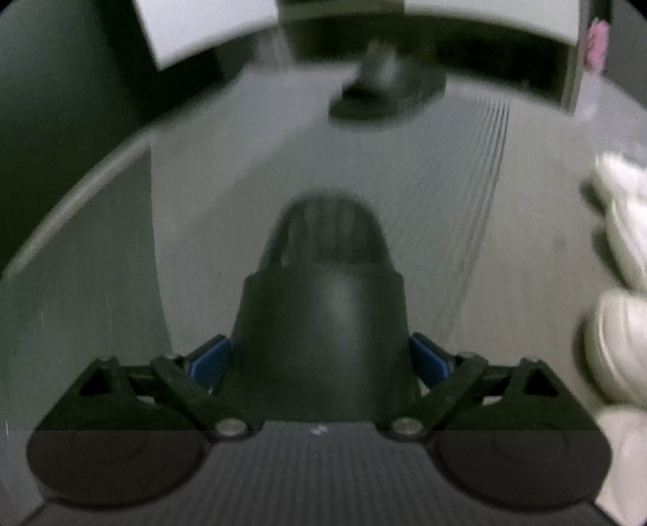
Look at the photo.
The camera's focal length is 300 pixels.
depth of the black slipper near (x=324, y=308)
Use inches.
4.4in.
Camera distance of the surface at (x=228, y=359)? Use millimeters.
126mm.
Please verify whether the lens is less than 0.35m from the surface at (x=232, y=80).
No.
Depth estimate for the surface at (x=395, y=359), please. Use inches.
4.5in.
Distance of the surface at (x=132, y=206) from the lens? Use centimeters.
39.5cm.
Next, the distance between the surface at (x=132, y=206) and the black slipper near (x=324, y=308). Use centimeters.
42.4cm.
